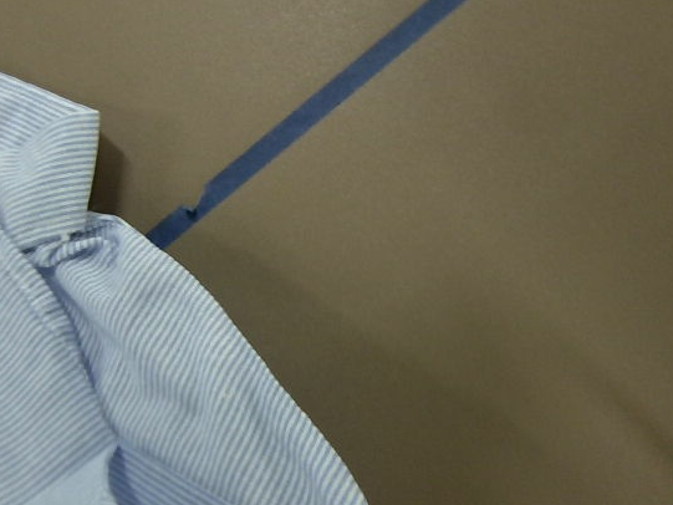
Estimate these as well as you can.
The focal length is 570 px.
The actual distance between pixel x=26, y=285 and pixel x=6, y=328 is close to 0.7 in.
Seen from the camera, pixel x=26, y=285 lies at a depth of 8.0 in.
The range from the camera to pixel x=360, y=46 is 8.8 in.
The range from the camera to pixel x=336, y=304 is 8.1 in.
Pixel x=363, y=341 is at a depth of 7.9 in.
The camera depth at pixel x=642, y=44 is 8.1 in.
The camera sees pixel x=541, y=397 at a depth of 7.4 in.
